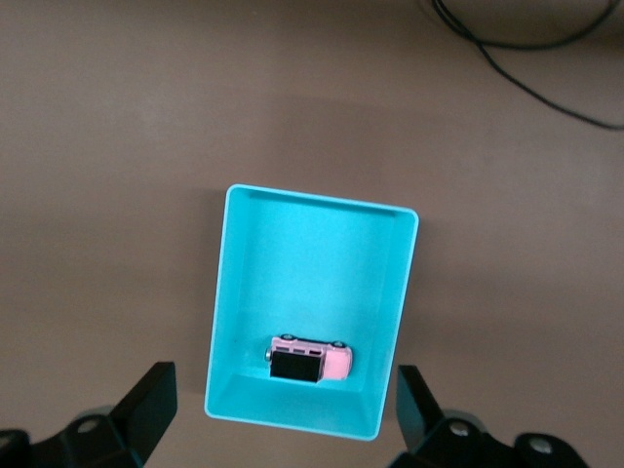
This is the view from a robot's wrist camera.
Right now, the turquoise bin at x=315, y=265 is 40 cm from the gripper tips.
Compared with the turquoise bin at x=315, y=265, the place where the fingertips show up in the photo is lower.
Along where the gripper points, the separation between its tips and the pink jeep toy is 36 cm.
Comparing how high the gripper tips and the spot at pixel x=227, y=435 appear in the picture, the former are higher.
